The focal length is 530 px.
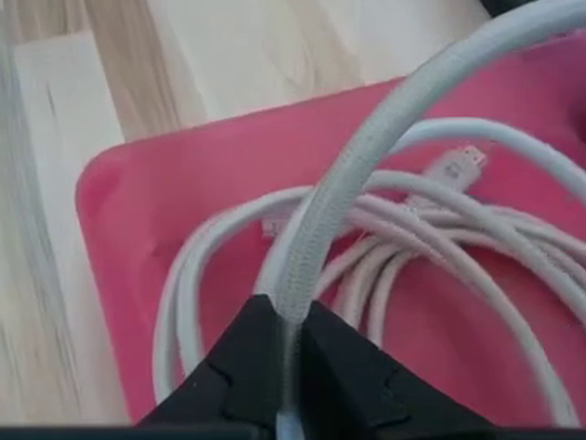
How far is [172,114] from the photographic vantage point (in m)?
0.27

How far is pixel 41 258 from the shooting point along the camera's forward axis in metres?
0.22

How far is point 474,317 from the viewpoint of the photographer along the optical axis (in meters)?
0.23

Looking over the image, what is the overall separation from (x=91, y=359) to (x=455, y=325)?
0.501 ft

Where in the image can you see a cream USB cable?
[479, 275]

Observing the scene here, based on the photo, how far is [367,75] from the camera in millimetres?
295

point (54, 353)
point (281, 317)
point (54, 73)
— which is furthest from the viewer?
point (54, 73)

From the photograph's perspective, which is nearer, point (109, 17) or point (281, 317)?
point (281, 317)

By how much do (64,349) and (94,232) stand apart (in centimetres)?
6.3

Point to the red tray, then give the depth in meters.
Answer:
[122,213], 0.187 meters

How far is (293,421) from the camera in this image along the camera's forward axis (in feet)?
0.31

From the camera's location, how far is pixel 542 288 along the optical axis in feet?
0.79

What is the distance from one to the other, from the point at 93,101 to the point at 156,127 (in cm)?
3.7

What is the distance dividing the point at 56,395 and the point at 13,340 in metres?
0.03

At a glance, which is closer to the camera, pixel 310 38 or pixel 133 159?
pixel 133 159

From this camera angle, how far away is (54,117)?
0.26 meters

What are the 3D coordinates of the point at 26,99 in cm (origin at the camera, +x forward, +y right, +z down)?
(26.1, -13.8, -6.2)

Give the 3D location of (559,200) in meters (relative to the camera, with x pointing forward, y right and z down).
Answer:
(0.269, 0.126, -0.009)

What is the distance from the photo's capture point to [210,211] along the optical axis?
21.8cm
